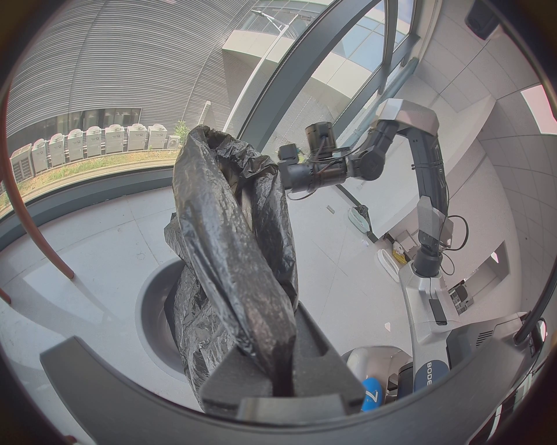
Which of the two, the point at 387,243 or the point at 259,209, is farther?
the point at 387,243

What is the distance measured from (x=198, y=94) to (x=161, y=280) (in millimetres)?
704

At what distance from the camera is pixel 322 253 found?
97.4 centimetres

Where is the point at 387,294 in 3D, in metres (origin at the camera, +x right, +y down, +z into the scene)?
(1.021, 0.673, 1.138)

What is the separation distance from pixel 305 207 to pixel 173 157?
1.058 m

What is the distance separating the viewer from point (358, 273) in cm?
107.4

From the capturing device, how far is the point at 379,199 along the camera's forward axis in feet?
7.303

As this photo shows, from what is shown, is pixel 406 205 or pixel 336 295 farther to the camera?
pixel 406 205

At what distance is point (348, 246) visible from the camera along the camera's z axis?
4.305 feet

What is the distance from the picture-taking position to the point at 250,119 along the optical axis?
0.766m

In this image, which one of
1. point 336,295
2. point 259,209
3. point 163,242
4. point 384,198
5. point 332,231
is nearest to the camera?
point 259,209

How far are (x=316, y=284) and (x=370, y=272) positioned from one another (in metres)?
0.798

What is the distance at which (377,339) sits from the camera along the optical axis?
2.222 feet

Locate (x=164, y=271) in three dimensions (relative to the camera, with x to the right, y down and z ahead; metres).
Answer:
(-0.198, 0.085, 0.216)

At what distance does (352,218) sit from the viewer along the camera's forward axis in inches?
74.66

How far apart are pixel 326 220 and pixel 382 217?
1170 mm

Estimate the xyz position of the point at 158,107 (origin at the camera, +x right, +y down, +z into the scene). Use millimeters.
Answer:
(-459, -440, 389)

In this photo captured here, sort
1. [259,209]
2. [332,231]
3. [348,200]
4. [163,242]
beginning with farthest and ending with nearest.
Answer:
[348,200] > [332,231] > [163,242] > [259,209]

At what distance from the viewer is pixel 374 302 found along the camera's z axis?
36.57 inches

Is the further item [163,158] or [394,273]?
[394,273]

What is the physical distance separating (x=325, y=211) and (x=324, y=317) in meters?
1.148

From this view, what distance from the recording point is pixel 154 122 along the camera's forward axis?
0.424 meters

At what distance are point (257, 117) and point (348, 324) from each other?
1.234 meters
